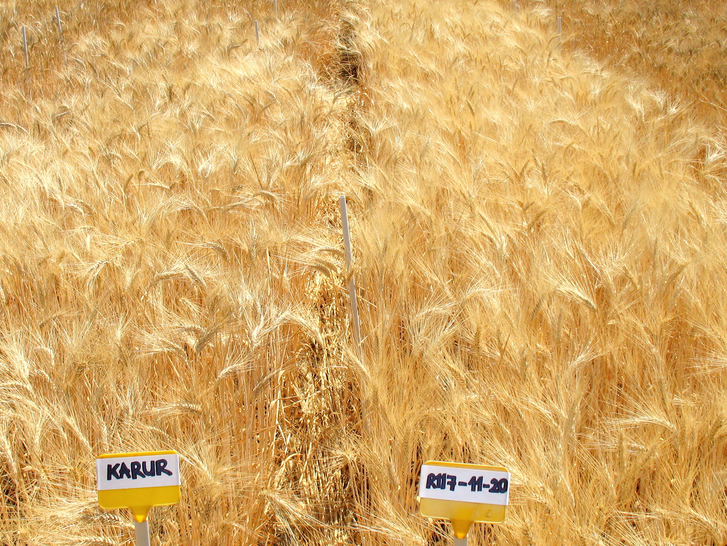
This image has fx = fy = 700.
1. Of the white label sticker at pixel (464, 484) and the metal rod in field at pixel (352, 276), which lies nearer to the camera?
Closer: the white label sticker
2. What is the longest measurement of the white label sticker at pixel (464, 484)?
Looks like 125 mm.
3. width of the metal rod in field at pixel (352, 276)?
I'd say 13 mm.
